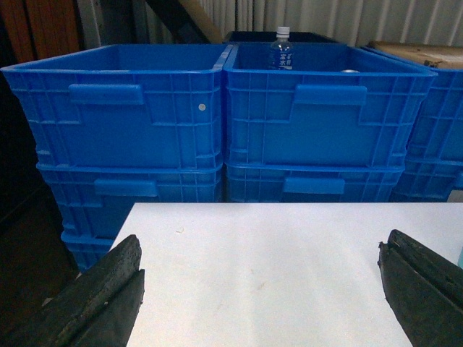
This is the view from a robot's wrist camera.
Q: Is the blue box @ (119, 105) sitting left or right of the fingertips?
A: left
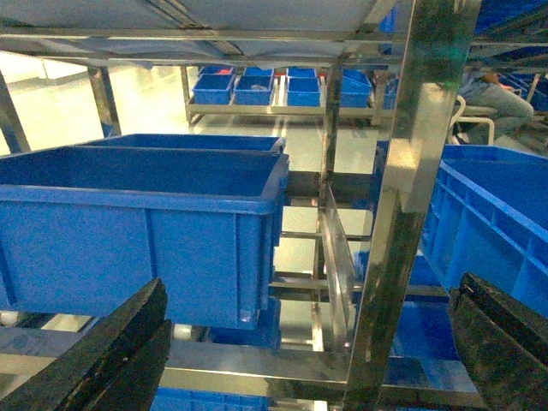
Q: Is the blue box @ (99, 220) sitting left or right of the fingertips?
A: left
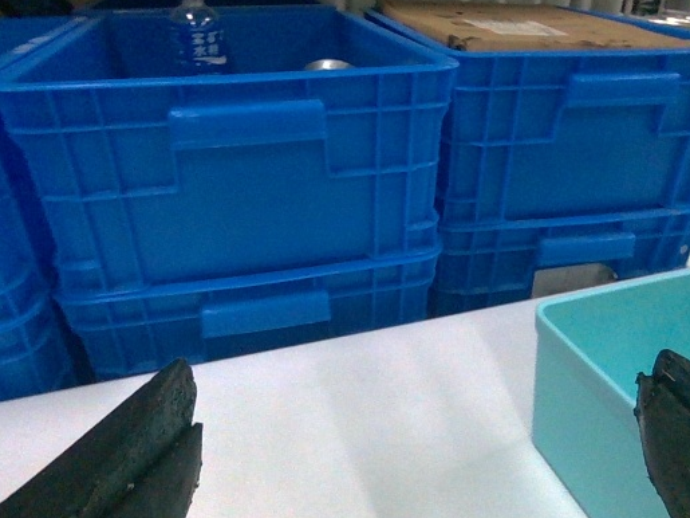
Q: Is the blue box @ (275, 165) sitting left or right of the fingertips?
A: left
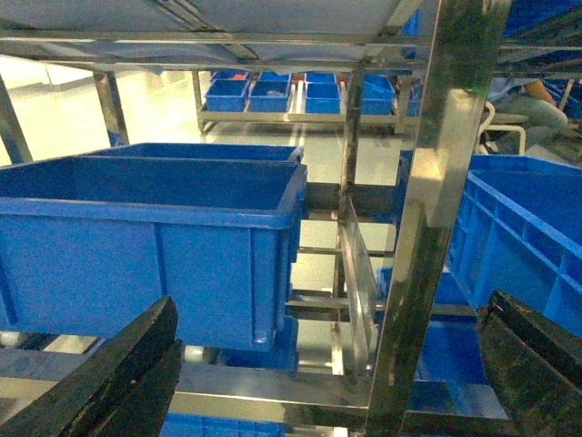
Q: Is the blue box @ (104, 236) sitting left or right of the fingertips?
A: left
